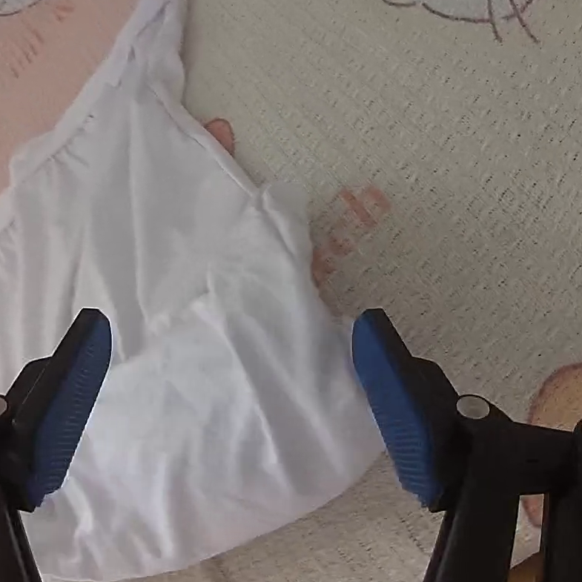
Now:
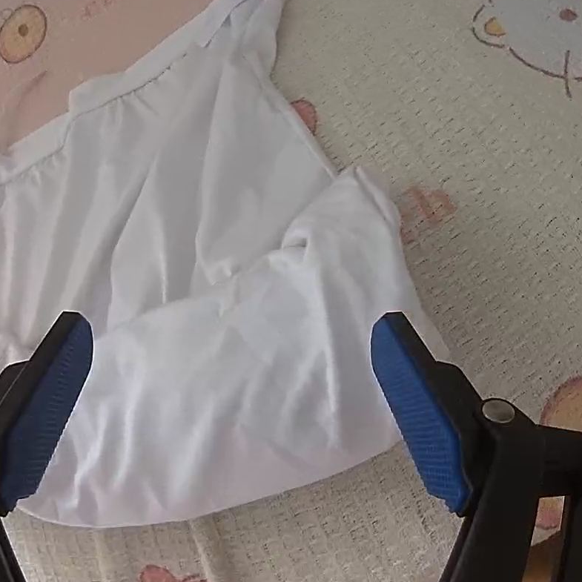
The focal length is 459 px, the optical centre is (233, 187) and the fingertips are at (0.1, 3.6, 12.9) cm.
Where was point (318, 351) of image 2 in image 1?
[247, 397]
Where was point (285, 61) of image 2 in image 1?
[195, 81]
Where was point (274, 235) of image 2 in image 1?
[206, 274]
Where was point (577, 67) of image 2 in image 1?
[502, 4]
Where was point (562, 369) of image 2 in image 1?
[544, 362]
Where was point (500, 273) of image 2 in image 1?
[454, 266]
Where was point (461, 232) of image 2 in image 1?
[402, 229]
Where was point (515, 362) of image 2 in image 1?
[488, 364]
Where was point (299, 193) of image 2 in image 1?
[223, 224]
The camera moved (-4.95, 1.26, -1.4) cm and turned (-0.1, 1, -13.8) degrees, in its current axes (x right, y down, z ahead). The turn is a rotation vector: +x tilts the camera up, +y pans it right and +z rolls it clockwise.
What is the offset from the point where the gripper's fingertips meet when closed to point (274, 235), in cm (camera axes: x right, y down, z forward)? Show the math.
Same point in image 1: (206, 274)
Lens distortion: small
Corrected for the turn = (206, 274) rotated by (0.1, -1, 13.8) degrees = (178, 263)
Disparity in x = 178 - 274 = -96 px
Pixels from centre = 178 - 233 = -55 px
Depth = (focal length · move right - pixels from centre · move ahead) / disparity = (459 · (-4.95) - (-55) · (-1.4)) / (-96) = (-2272.05 - 77) / (-96) = -2349.05 / (-96) = 24.5 cm
Right of the camera = (x - centre x) · depth / focal length = (274 - 233) · 24.5 / 459 = 2.2 cm
Down from the camera = (y - centre y) · depth / focal length = (235 - 187) · 24.5 / 459 = 2.6 cm
Offset = (right, down, depth) - fingertips = (2.2, 2.6, 24.5) - (0.1, 3.6, 12.9) = (2.1, -1.0, 11.6) cm
Would the fingertips close on that exact spot? no
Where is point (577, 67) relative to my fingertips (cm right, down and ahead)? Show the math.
Same point in image 1: (502, 4)
Lens distortion: too large to triangulate
Depth ≈ 20.6 cm
Right of the camera ≈ 20.2 cm
Down from the camera ≈ -7.1 cm
Offset = (right, down, depth) - fingertips = (20.2, -7.1, 20.6) - (0.1, 3.6, 12.9) = (20.1, -10.7, 7.7) cm
Would the fingertips close on that exact spot? no
